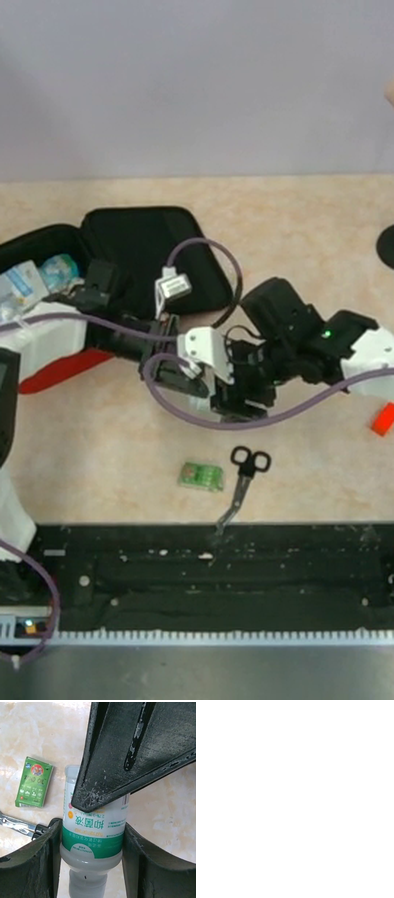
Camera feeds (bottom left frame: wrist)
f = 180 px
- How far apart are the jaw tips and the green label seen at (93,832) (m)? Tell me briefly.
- The green label seen at (93,832) is located 0.046 m from the end effector's fingertips.
